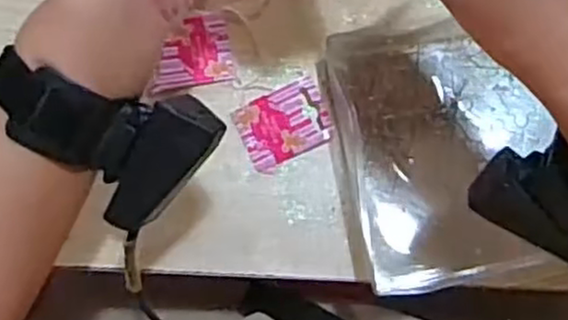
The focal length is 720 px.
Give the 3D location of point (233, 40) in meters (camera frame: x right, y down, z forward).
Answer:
(-0.033, -0.082, 0.510)

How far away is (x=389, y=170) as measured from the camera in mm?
488

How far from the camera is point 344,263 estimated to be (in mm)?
488

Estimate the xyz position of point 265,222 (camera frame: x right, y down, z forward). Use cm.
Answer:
(-1.2, 4.3, 49.3)

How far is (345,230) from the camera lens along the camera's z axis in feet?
1.61

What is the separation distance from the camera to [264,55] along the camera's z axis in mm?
510

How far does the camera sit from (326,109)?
0.49 m

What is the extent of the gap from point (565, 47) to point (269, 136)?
24.3 centimetres

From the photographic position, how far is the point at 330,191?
19.43 inches

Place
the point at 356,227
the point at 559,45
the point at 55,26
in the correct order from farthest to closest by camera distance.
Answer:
the point at 356,227, the point at 55,26, the point at 559,45

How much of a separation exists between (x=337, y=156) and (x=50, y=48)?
21.5 centimetres

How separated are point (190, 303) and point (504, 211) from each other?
348 mm

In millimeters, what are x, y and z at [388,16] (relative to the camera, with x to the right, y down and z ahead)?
(74, -100, 505)

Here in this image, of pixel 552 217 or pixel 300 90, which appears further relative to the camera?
pixel 300 90

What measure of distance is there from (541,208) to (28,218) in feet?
0.81

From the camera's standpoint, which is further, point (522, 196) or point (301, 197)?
point (301, 197)

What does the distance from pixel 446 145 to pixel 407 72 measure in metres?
0.06

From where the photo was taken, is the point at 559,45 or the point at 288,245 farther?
the point at 288,245

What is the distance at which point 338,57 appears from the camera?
49.9cm

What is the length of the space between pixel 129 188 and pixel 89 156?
0.081 feet

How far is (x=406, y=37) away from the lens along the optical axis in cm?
50.3

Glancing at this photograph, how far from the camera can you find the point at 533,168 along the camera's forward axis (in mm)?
338

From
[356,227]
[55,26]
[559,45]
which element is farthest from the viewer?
[356,227]
